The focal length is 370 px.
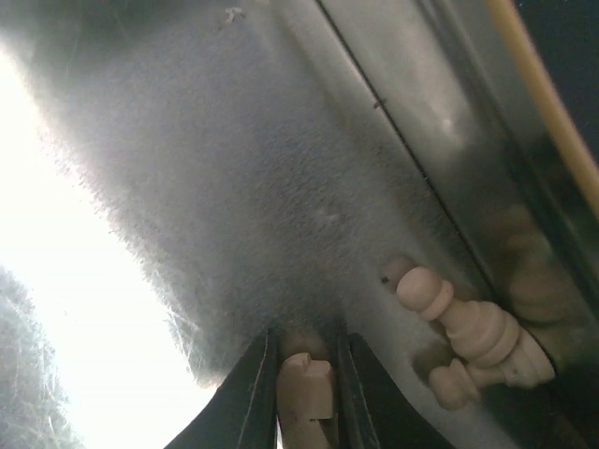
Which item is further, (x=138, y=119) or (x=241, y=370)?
(x=138, y=119)

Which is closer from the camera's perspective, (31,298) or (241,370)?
(241,370)

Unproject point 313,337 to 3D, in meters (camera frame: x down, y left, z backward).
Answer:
(0.030, -0.005, -0.100)

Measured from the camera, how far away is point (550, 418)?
0.103m

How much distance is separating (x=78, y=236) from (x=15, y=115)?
0.112 ft

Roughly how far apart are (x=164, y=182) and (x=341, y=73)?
0.054 metres

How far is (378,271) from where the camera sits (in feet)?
0.327

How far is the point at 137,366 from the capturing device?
98 millimetres

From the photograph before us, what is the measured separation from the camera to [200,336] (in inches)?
3.88

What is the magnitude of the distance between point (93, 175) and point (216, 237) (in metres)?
0.035

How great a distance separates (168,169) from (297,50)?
0.149 ft

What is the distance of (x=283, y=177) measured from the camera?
3.80 inches

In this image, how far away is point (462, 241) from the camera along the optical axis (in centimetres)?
9.9

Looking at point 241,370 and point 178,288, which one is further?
point 178,288

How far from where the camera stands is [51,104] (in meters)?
0.092

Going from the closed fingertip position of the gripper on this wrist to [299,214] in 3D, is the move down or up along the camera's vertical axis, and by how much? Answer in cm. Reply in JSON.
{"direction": "up", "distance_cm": 3.6}

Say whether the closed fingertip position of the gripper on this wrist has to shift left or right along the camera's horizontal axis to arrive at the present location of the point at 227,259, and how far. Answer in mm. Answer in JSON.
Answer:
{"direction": "left", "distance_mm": 21}

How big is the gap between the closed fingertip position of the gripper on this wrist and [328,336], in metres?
0.008

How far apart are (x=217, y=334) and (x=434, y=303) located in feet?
0.186

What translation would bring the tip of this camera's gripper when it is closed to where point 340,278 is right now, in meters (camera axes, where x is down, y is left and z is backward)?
(-0.019, -0.009, -0.004)

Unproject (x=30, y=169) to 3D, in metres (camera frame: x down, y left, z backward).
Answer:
(-0.014, 0.068, -0.093)

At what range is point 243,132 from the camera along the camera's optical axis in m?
0.095

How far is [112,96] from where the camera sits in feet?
0.305

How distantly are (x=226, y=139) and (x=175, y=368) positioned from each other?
6.3cm

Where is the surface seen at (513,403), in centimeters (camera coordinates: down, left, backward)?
(5.1, -6.2, -10.4)
